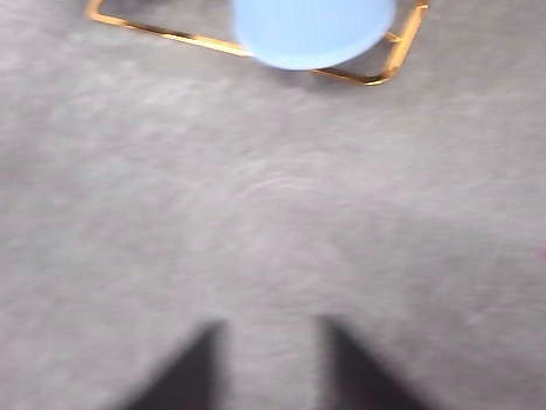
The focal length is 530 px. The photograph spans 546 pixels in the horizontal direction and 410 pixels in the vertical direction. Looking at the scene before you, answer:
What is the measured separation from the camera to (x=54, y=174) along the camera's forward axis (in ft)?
1.037

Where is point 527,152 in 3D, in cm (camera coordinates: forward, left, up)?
(25.9, -12.3, 2.5)

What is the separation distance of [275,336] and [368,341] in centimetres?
4.1

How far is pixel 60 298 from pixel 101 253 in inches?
1.18

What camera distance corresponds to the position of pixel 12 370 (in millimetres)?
259

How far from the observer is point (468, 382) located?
0.215 m

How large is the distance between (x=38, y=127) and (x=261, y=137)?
149 millimetres

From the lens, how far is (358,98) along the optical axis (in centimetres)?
29.7

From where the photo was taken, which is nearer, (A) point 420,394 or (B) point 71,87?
(A) point 420,394

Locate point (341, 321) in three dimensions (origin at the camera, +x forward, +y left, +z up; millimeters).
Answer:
(237, -31, -52)

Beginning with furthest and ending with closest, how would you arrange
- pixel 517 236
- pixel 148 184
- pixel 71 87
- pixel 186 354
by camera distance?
pixel 71 87
pixel 148 184
pixel 517 236
pixel 186 354

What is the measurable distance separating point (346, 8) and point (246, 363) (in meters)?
0.165

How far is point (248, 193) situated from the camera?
0.281 meters

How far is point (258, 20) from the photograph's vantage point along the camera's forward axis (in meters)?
0.253

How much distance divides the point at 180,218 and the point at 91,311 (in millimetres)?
64

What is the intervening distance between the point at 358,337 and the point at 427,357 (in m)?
0.029

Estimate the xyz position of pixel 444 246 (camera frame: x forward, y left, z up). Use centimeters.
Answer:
(24.5, -7.9, -1.9)

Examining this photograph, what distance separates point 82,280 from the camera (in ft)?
0.904

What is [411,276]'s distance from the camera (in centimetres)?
24.1

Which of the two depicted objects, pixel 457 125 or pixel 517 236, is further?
pixel 457 125

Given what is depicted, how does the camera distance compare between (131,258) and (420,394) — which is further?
(131,258)

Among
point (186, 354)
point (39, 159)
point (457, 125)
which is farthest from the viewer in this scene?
point (39, 159)

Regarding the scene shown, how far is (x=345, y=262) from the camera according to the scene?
0.821 feet
